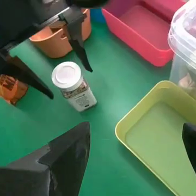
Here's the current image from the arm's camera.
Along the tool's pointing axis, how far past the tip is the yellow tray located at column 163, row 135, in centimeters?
Approx. 18.4 centimeters.

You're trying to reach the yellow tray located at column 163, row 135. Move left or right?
Right.

